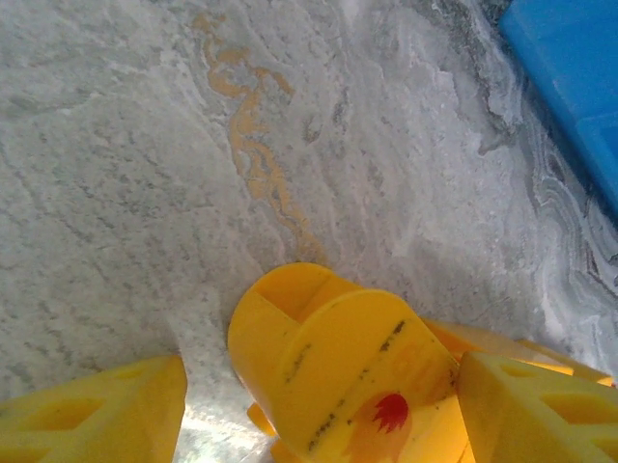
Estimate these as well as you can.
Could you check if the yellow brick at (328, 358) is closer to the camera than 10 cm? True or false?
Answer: true
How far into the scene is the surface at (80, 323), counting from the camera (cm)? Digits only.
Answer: 8.4
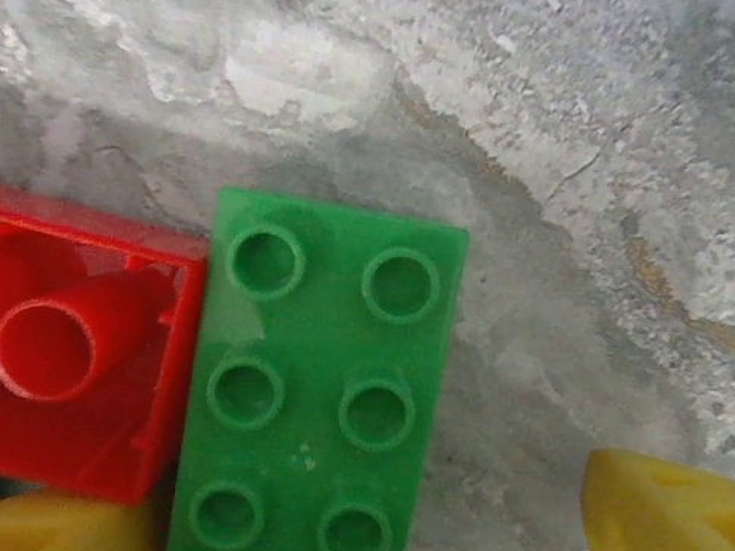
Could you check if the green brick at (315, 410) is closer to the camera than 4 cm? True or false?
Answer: false
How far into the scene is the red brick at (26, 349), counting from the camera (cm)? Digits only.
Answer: 7.5
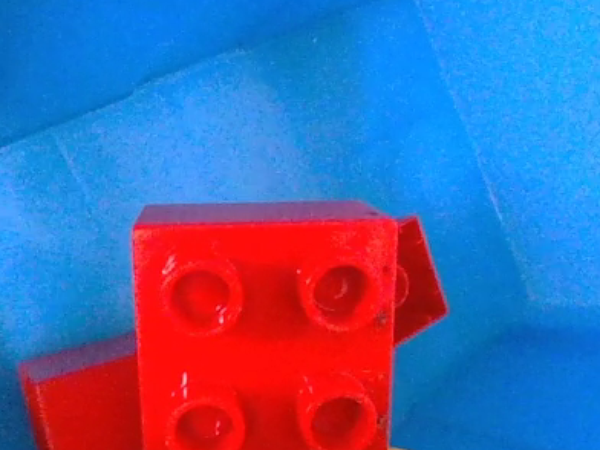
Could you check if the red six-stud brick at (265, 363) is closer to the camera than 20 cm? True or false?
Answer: true
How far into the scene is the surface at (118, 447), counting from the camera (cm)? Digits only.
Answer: 12.0
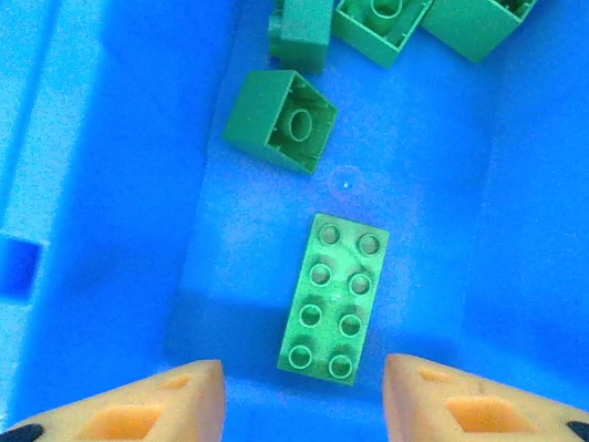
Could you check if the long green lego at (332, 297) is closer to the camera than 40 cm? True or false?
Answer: true
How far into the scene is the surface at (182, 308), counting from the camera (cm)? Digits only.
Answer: 18.8
